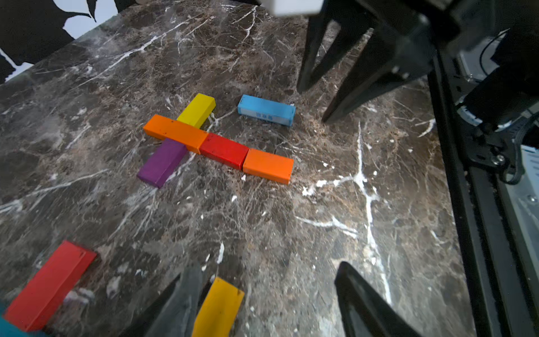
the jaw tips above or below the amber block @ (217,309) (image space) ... Above.
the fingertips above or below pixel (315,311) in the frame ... Above.
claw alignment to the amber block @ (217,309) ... Left: 4.1 centimeters, down: 9.0 centimeters.
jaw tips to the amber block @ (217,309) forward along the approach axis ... 3.0 centimeters.
